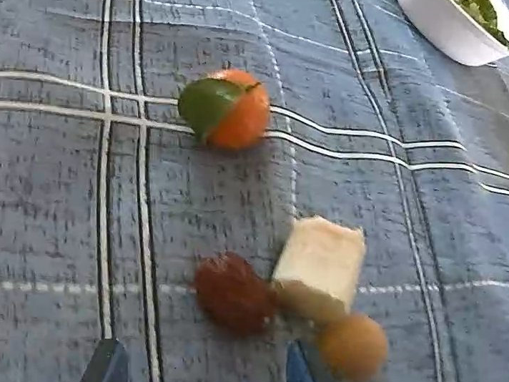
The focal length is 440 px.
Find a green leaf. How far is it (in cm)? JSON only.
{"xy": [205, 101], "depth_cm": 16.3}
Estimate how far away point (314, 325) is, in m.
0.167
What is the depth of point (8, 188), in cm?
14.8
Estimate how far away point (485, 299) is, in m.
0.210
